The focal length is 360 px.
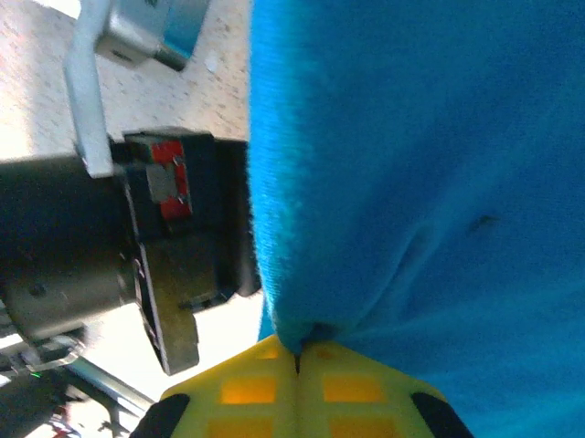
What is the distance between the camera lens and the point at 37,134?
281 mm

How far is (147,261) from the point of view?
0.296 ft

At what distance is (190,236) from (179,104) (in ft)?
0.46

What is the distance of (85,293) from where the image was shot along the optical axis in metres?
0.10

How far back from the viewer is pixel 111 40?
0.333 feet

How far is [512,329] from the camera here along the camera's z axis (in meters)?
0.15

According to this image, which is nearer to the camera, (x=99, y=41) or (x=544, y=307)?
(x=99, y=41)

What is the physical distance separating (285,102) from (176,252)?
0.05m

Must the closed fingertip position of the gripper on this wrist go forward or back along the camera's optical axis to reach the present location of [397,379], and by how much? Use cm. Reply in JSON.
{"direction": "back", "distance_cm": 2.6}

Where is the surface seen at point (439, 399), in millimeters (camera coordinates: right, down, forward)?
(25, 30, 61)

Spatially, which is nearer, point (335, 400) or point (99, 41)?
point (335, 400)

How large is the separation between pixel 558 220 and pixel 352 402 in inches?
4.66

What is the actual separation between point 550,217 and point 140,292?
0.15 m

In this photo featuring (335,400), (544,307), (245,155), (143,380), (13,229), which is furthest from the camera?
(143,380)

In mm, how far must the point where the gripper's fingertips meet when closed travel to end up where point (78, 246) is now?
69

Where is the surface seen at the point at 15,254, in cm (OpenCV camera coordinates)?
(-7.3, 0.8, 9.3)

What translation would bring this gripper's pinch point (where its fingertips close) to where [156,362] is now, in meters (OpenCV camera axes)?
(-0.116, 0.082, 0.204)

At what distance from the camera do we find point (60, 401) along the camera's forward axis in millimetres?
379

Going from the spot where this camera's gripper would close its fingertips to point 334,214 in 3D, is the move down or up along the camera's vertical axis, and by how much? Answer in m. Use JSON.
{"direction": "up", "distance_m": 0.037}

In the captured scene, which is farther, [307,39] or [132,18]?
[132,18]

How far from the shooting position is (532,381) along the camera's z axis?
0.16m

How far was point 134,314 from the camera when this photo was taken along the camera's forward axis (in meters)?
0.29

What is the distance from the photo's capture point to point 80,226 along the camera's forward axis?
102 millimetres

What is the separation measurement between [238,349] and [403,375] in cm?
19.7

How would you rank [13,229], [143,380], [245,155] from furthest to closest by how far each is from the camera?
[143,380]
[245,155]
[13,229]

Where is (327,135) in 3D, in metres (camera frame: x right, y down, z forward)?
(0.008, -0.022, 0.089)
